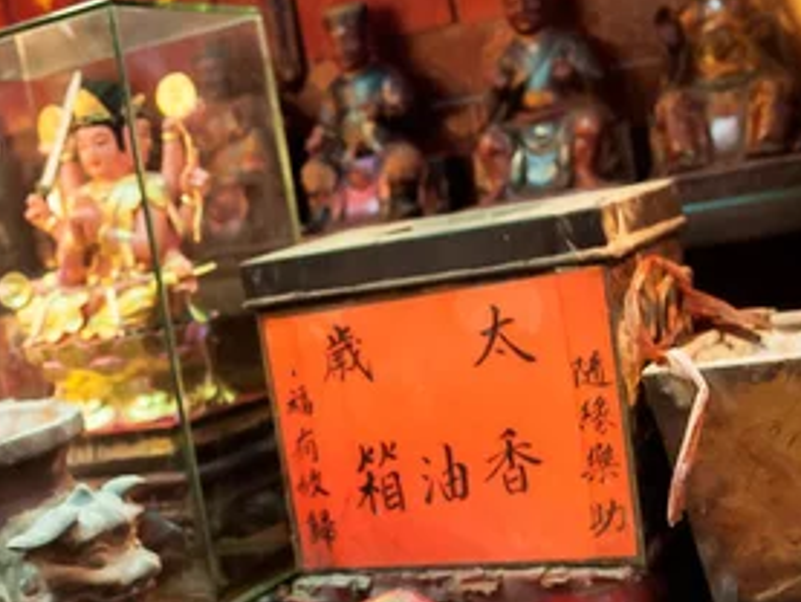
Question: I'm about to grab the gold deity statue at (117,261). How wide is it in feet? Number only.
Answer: 0.5

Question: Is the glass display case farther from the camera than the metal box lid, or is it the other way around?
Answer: glass display case

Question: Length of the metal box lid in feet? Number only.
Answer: 0.9

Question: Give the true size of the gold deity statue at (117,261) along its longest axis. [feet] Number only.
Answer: 0.8

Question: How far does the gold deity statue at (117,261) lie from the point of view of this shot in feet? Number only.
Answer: 5.3

